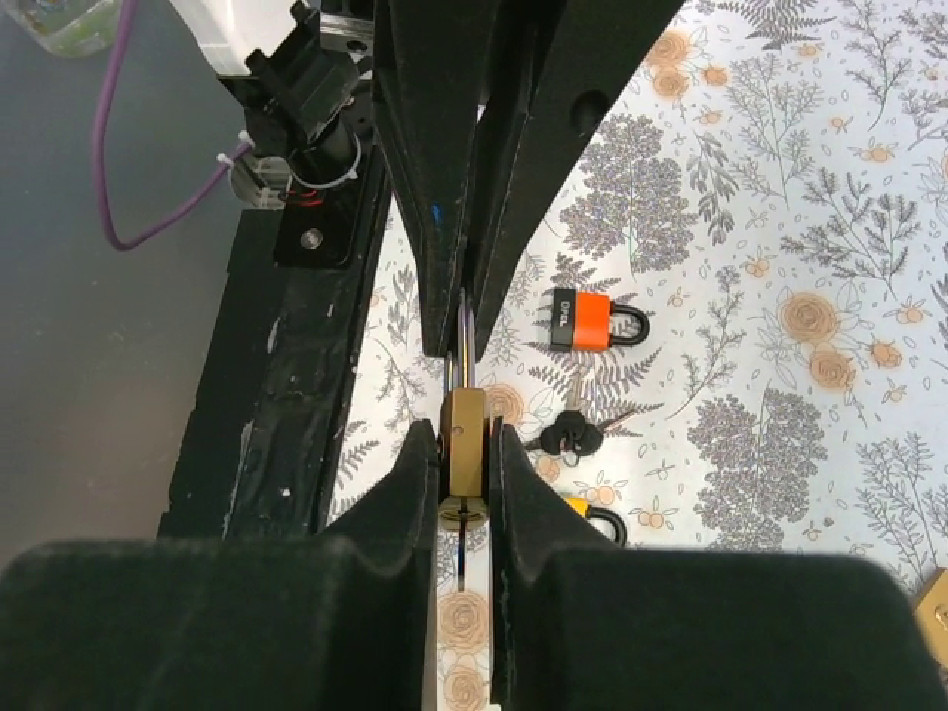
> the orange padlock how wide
0.041 m
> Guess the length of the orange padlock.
0.073 m
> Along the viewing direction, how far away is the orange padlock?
0.420 m
